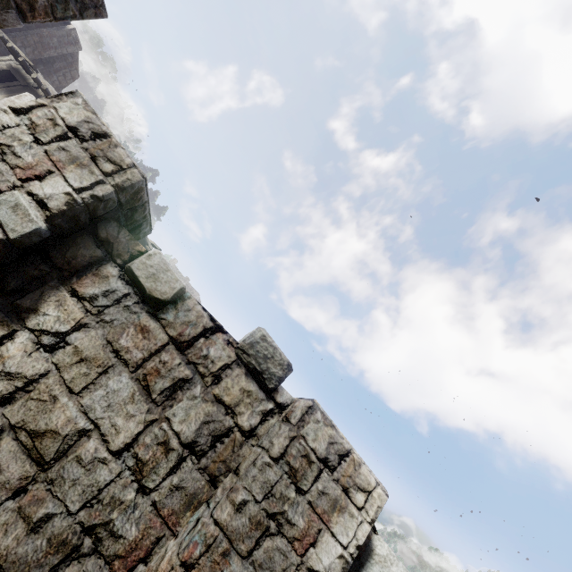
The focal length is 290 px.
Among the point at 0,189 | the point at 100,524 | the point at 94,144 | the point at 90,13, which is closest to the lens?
the point at 100,524

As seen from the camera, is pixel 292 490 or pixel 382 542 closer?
pixel 292 490

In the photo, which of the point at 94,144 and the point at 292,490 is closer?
the point at 292,490

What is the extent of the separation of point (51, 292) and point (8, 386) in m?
0.88

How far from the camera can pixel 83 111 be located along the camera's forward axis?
10.2 ft

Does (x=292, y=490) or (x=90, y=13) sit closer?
(x=292, y=490)

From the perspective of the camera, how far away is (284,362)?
3.37 meters

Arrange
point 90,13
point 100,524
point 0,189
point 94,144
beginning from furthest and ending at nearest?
1. point 90,13
2. point 94,144
3. point 0,189
4. point 100,524

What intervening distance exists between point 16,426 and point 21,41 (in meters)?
26.3

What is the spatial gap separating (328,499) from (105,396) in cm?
234

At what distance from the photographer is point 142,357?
9.57 ft

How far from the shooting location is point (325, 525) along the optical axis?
105 inches

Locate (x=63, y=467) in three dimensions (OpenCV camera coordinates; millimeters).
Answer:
(-1908, 1556, 2447)

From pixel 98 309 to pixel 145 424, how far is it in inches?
48.4

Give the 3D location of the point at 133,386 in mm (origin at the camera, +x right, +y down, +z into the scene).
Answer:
(-1497, 988, 2811)

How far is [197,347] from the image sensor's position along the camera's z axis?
3.13m

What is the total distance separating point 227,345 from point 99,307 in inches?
53.6

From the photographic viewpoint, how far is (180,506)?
265 centimetres

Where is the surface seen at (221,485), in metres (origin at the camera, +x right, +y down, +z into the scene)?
(-0.63, 1.94, 2.78)

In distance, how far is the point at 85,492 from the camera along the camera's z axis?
8.04 ft

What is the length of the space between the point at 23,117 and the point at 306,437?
14.0 feet

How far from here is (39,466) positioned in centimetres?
240

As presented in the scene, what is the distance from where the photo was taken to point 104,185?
2926 millimetres
